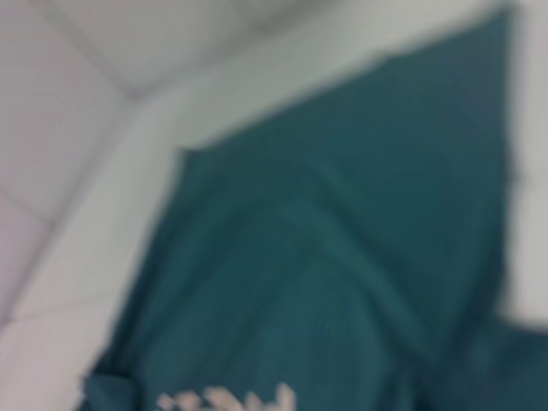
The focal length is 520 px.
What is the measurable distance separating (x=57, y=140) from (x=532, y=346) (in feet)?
3.68

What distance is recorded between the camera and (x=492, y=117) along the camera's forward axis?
510mm

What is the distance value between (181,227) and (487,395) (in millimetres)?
528

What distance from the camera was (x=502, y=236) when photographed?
1.363 ft

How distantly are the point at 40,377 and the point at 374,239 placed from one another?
1.907 ft

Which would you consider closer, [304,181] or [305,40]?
[304,181]

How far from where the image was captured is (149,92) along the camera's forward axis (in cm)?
135.0

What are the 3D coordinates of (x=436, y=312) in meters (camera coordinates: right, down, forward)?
(0.121, 0.082, 0.404)

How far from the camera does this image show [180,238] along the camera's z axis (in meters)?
0.76

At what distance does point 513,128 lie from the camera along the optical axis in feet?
1.59

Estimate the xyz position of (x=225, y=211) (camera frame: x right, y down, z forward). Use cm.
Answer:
(-7.5, 0.6, 72.3)

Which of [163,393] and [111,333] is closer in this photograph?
[163,393]

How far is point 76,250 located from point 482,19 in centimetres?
81.2

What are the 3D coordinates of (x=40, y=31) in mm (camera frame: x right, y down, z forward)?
(-547, -403, 1201)

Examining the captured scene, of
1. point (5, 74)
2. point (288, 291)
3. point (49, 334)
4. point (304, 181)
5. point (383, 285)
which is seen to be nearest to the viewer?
point (383, 285)

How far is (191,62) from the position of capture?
4.048ft

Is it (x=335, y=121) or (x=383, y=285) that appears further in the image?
(x=335, y=121)

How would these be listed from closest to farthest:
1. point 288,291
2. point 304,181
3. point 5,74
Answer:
point 288,291
point 304,181
point 5,74

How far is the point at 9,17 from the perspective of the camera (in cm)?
114.6

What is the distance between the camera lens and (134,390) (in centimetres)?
59.0

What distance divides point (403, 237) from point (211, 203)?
360 millimetres

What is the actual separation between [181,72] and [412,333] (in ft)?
3.35

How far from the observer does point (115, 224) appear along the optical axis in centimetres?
97.4
